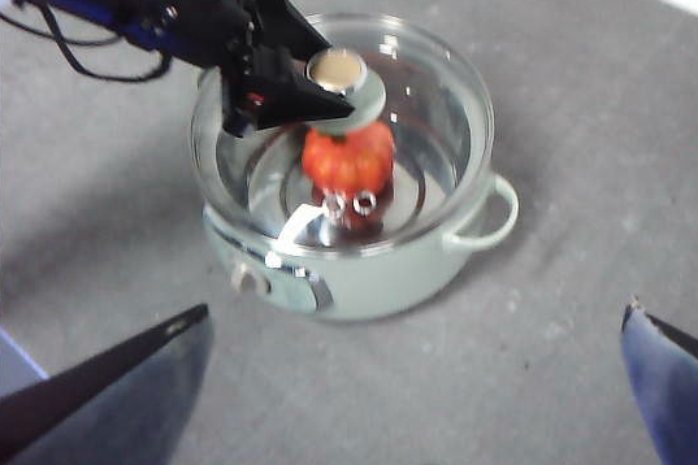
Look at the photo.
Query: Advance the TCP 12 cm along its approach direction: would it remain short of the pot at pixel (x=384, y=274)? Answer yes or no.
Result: yes
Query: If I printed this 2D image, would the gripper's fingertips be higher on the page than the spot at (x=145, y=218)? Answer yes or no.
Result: no
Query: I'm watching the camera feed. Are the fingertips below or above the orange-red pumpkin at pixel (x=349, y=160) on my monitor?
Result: below
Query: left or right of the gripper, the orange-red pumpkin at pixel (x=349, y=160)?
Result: left
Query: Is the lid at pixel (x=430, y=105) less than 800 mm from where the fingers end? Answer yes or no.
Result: yes
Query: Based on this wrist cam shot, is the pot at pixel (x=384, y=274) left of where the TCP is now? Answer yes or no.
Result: yes
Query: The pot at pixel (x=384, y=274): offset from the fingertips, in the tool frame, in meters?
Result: left: 0.03; down: 0.13; forward: 0.27
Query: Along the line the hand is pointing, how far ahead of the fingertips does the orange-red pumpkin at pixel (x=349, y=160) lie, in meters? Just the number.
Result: 0.35
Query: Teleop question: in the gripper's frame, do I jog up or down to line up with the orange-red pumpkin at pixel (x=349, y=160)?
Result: down
